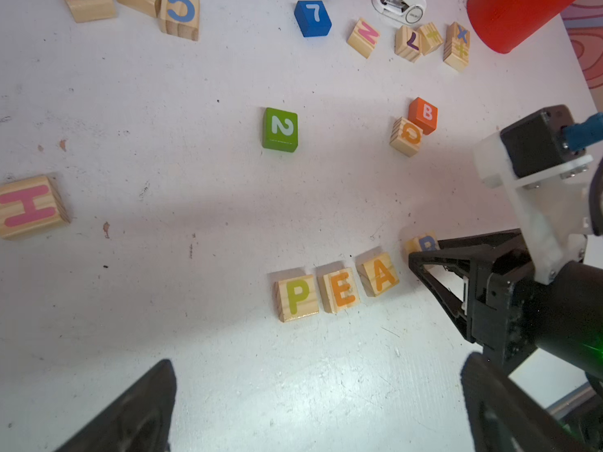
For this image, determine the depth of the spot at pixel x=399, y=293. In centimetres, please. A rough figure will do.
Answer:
about 27cm
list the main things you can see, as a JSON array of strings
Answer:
["white table", "wooden letter blocks", "painted blocks", "black robot gripper", "red rounded object"]
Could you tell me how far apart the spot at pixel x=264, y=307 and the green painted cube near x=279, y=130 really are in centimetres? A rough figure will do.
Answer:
about 14cm
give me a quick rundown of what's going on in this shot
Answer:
A black robot gripper is holding a wooden letter block at the end of a row of similar blocks on a white table. More lettered and numbered blocks are scattered around, some plain wood and some painted. A red, rounded object sits at the top right corner.
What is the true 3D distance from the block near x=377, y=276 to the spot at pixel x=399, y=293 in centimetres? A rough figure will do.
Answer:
about 4cm
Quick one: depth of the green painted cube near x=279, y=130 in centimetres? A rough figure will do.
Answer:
about 24cm
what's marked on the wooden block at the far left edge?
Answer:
A pink letter H
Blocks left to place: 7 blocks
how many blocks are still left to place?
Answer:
There are 7 blocks left to place.
